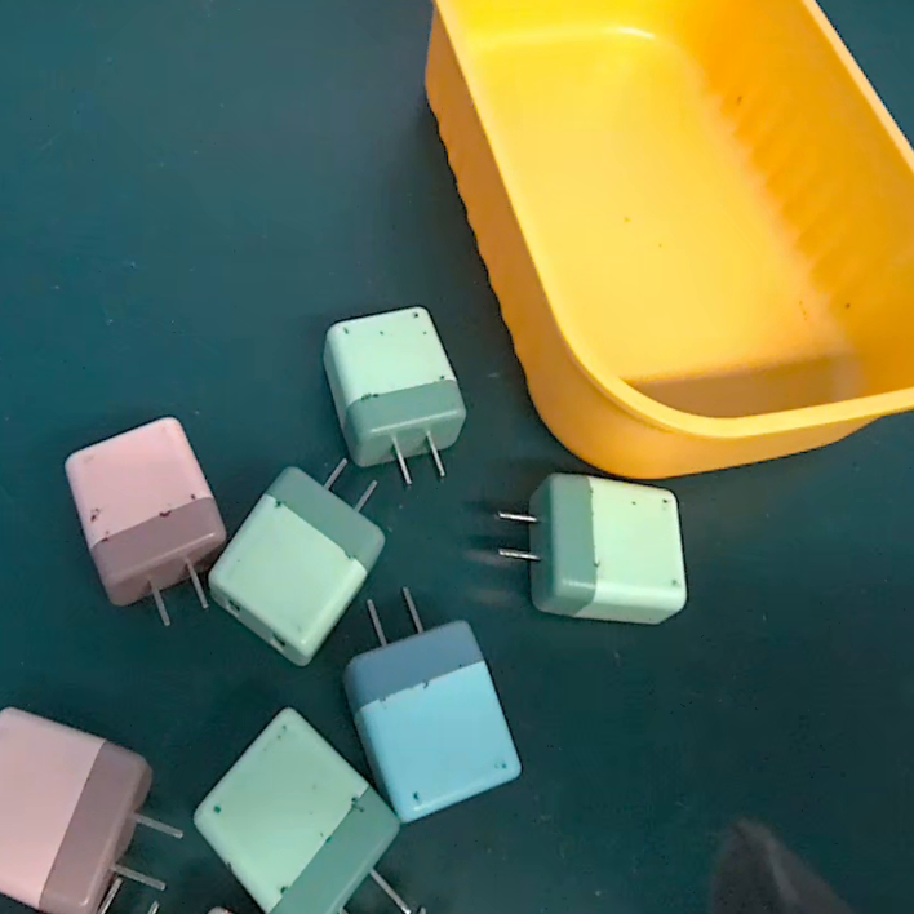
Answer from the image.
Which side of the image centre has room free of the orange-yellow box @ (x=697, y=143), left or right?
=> left
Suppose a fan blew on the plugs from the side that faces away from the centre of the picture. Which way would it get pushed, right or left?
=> right
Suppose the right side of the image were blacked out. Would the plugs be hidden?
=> no
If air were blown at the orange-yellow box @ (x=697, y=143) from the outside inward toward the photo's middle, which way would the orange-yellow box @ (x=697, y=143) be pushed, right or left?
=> left
